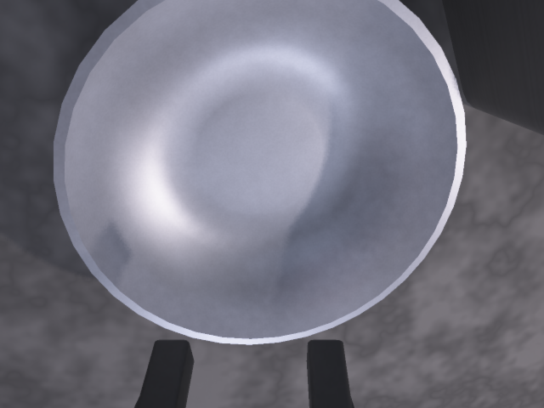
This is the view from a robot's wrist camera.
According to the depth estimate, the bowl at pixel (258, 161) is 161mm from the camera.
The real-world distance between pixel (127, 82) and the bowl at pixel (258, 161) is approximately 58mm.
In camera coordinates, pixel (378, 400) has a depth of 250mm.
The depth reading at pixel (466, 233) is 200mm.
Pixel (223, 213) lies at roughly 169mm from the camera.
